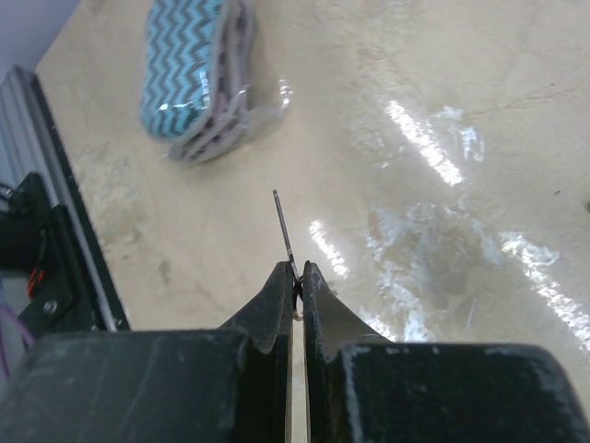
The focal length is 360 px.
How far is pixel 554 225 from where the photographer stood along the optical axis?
0.210 meters

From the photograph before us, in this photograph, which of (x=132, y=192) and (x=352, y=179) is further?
(x=132, y=192)

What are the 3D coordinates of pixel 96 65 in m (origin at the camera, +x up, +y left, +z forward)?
(0.202, 0.257, 0.448)

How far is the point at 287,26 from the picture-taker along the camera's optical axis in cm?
31.6

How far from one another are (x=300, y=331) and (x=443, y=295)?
0.360 ft

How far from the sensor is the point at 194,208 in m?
0.343

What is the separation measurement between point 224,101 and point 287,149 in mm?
62

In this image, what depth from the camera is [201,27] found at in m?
0.286

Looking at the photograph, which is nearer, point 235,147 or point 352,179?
point 352,179

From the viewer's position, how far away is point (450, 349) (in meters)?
0.033

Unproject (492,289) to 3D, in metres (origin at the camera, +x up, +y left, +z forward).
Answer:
(-0.038, -0.117, 0.221)

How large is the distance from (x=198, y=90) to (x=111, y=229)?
208mm

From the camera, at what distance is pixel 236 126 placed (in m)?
0.307

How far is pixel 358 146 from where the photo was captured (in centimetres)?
27.2

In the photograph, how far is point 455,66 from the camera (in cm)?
24.6

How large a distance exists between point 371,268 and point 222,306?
0.138 metres

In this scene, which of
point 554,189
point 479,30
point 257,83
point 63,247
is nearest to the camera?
point 554,189

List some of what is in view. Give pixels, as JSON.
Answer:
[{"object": "key", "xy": [284, 222]}]
